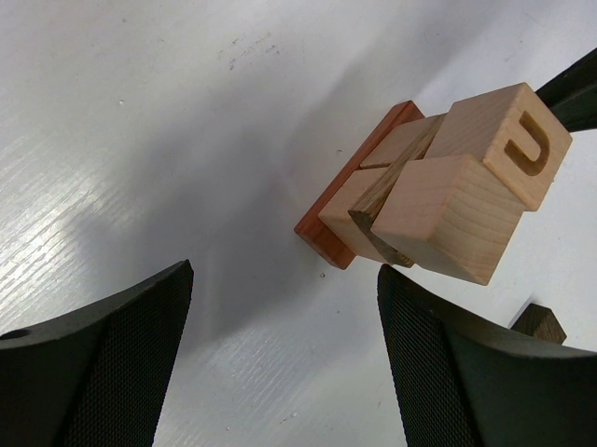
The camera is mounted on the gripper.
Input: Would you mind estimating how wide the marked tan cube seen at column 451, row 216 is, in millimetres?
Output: A grasp on the marked tan cube seen at column 451, row 216 requires a jaw opening of about 39 mm.
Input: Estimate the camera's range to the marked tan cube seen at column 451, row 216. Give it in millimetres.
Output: From the viewpoint of this photo, the marked tan cube seen at column 451, row 216 is 104 mm away.
